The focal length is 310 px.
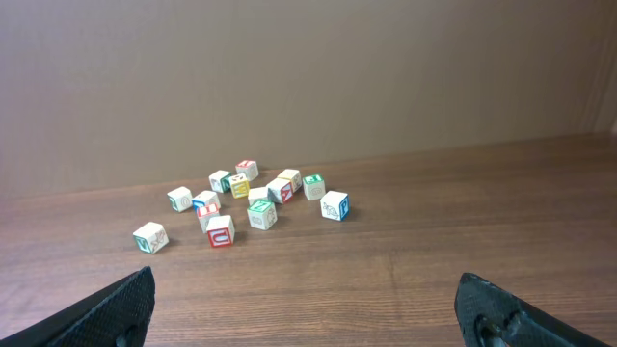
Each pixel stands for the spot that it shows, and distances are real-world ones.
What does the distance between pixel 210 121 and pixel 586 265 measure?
1.948 feet

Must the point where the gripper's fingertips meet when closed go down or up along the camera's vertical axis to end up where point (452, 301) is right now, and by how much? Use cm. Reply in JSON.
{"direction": "down", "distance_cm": 9.0}

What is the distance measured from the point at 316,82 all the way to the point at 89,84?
1.416 ft

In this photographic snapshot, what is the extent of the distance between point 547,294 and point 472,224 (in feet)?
0.390

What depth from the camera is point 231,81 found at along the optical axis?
580mm

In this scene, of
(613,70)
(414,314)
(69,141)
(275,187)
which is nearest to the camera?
(414,314)

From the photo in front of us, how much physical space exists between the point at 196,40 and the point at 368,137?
365mm

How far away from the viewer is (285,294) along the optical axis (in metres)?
0.338

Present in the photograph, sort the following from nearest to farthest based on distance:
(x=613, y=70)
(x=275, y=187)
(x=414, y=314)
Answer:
1. (x=414, y=314)
2. (x=275, y=187)
3. (x=613, y=70)

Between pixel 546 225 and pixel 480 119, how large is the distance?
0.276 metres

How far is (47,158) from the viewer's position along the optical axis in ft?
2.159

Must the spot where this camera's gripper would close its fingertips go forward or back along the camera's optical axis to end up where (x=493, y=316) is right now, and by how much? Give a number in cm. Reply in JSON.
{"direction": "back", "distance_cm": 1.8}

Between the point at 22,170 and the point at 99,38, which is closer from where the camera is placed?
the point at 99,38

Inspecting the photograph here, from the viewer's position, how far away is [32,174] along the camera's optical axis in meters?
0.676

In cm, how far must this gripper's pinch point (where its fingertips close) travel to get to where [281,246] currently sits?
32.8

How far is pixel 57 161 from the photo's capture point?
0.660 meters

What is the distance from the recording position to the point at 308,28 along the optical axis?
53.6 cm

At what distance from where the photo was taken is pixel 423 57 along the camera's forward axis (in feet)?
1.808

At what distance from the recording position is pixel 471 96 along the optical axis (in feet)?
1.896

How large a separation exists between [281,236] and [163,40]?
409 mm

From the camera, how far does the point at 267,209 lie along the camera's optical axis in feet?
1.475

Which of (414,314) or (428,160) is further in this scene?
(428,160)

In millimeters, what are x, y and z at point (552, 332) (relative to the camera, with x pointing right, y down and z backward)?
(48, 31, -61)

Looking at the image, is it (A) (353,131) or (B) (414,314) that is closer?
(B) (414,314)

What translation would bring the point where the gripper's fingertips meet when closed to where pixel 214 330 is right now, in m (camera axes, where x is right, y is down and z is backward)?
(-0.090, 0.121, -0.213)

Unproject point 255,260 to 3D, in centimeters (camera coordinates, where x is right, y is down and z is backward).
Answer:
(-6.3, 11.1, -39.6)

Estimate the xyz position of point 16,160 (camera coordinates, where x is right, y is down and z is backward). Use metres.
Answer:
(-0.617, -0.026, -0.662)
